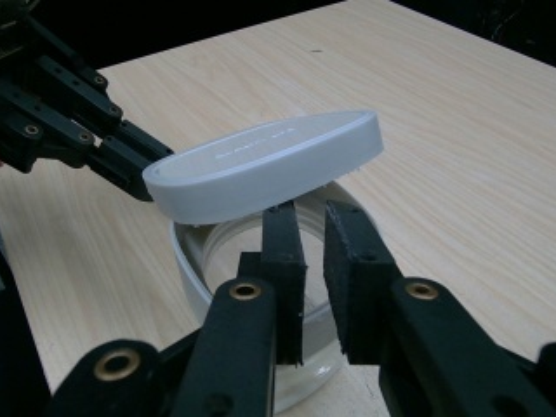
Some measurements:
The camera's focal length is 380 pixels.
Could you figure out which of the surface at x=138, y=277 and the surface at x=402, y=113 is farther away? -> surface at x=402, y=113
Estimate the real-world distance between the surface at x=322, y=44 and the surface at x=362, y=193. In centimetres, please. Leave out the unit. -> 27.1
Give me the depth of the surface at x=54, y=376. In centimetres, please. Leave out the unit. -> 20.7
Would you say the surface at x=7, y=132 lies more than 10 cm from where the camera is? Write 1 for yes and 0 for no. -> 1
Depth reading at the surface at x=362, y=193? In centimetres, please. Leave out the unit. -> 30.5
